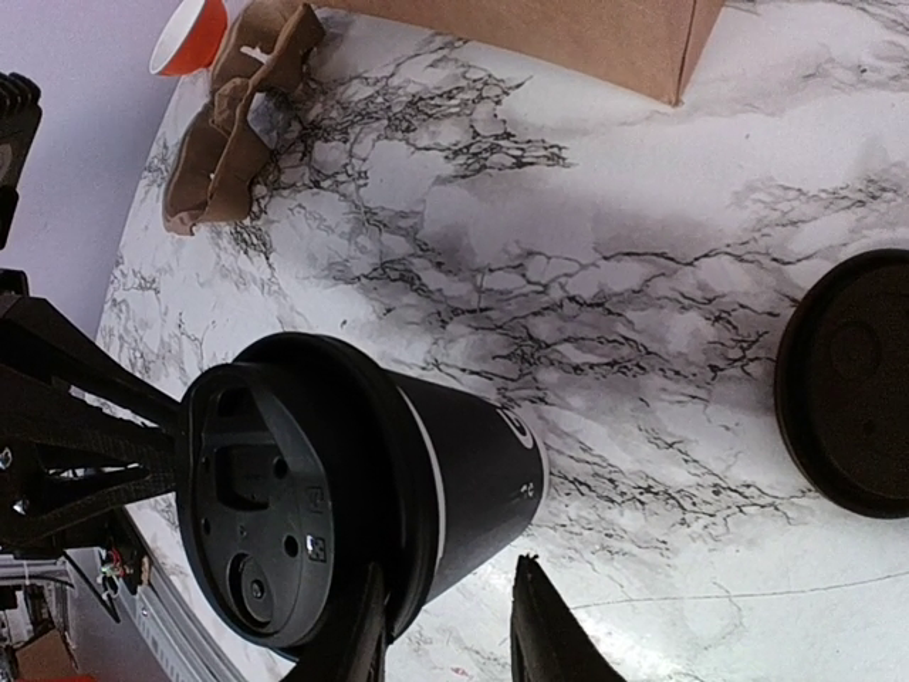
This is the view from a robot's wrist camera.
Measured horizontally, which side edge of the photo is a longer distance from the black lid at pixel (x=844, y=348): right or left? left
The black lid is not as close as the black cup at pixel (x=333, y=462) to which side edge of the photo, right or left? left
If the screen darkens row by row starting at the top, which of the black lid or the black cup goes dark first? the black lid
